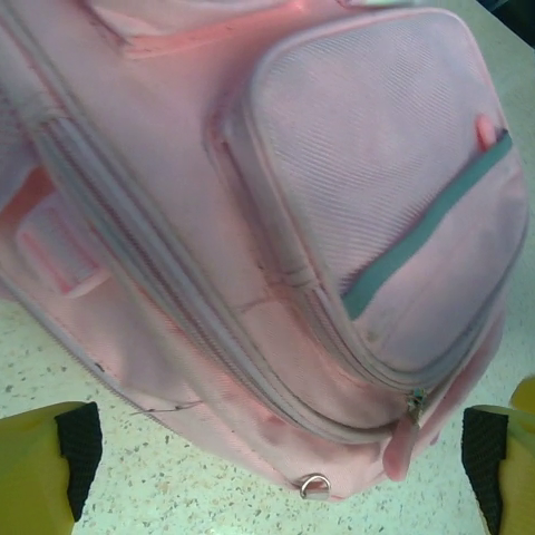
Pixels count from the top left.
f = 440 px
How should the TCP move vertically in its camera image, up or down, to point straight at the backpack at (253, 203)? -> up
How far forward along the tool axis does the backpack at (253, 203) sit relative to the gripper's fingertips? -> 7.3 cm
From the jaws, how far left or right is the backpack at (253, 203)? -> 0.9 cm left
